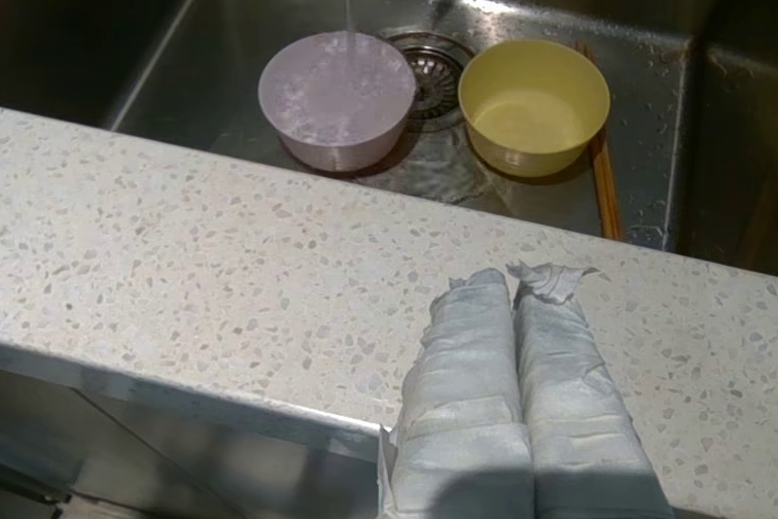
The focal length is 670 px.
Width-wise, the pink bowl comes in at 12.1 centimeters.
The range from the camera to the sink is 60.1 centimeters.
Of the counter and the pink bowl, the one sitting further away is the pink bowl.
